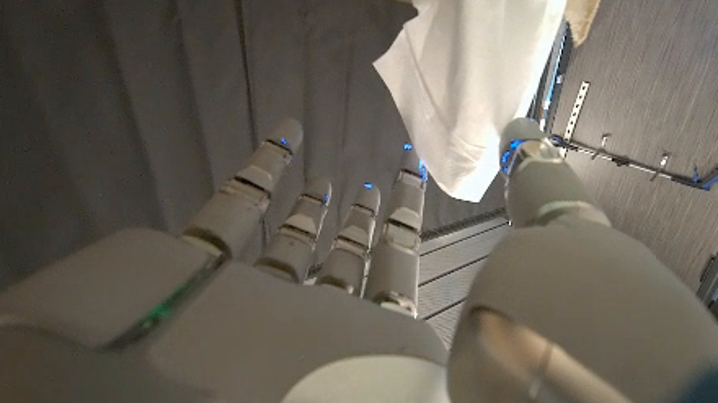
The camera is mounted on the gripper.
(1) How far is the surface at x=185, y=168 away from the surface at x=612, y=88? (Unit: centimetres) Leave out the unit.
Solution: 219
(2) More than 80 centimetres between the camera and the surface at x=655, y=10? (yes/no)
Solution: Yes.
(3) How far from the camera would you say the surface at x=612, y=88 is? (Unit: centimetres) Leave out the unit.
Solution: 191
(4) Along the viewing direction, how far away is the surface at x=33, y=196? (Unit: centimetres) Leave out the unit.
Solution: 56
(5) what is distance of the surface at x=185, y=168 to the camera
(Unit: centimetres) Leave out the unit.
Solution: 64
